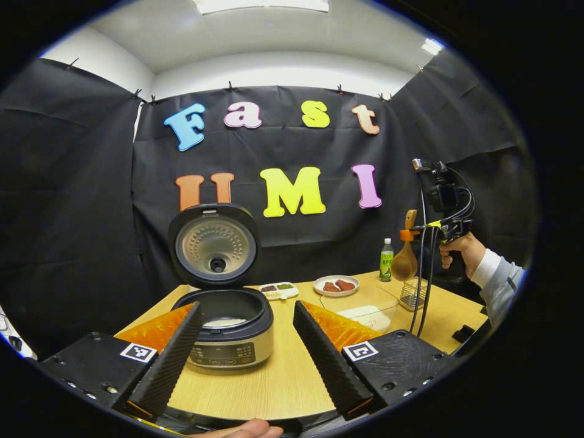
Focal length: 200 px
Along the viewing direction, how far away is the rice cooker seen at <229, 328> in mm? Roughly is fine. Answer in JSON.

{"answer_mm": 276}

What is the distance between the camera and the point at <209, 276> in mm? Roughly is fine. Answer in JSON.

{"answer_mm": 430}

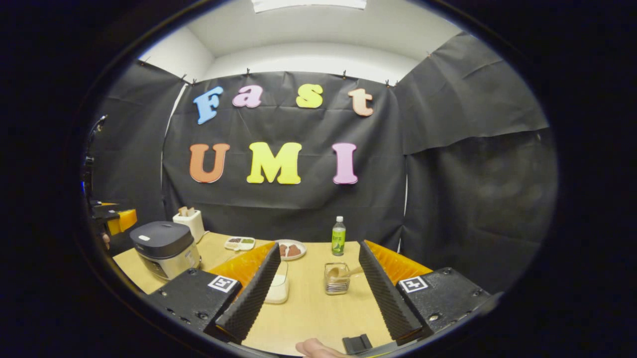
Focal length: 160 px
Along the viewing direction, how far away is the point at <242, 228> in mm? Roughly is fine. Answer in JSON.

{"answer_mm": 925}

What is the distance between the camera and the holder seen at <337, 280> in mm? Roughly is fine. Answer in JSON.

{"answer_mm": 392}

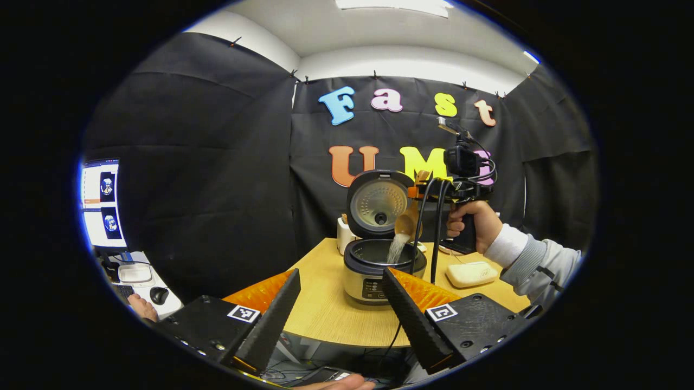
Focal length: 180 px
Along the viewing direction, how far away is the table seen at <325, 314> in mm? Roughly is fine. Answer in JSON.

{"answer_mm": 336}

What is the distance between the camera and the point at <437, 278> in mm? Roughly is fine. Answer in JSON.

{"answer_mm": 482}

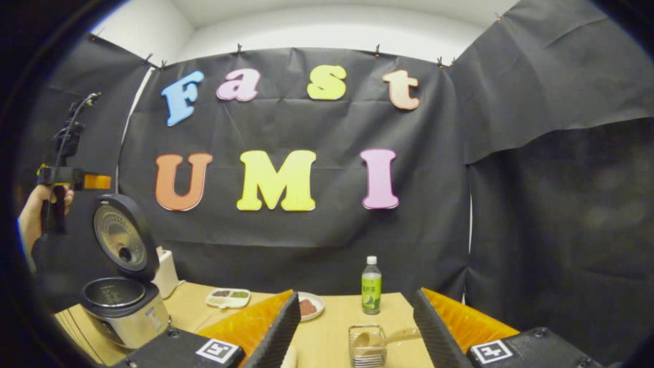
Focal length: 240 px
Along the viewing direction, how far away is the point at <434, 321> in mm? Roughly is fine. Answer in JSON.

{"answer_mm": 87}

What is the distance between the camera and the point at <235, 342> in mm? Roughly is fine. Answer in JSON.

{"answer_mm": 71}

